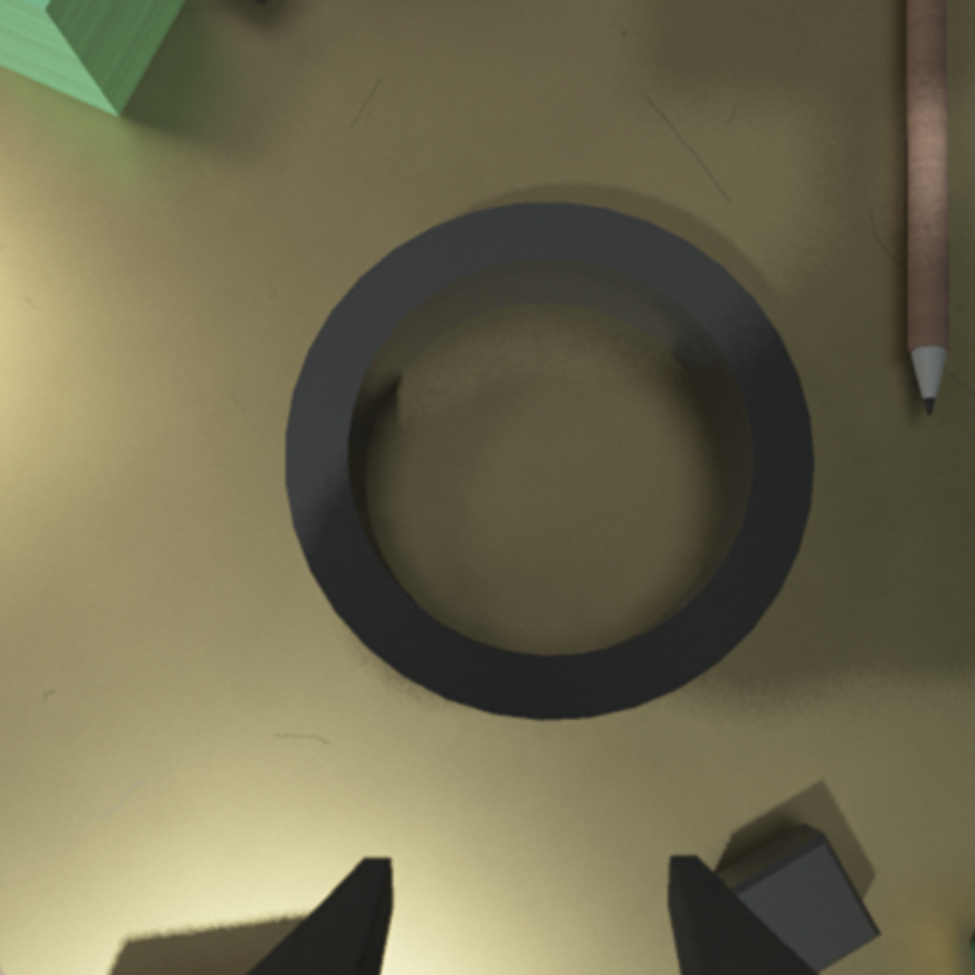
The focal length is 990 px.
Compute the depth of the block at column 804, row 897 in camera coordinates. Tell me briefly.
18.2 cm, roughly.

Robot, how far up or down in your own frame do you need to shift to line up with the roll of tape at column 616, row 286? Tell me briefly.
Go 6.6 cm up.

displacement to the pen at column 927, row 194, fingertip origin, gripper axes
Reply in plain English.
8.6 cm right, 8.4 cm up and 11.7 cm forward in the hand's frame.

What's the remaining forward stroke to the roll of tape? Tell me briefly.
The roll of tape: 9.7 cm.

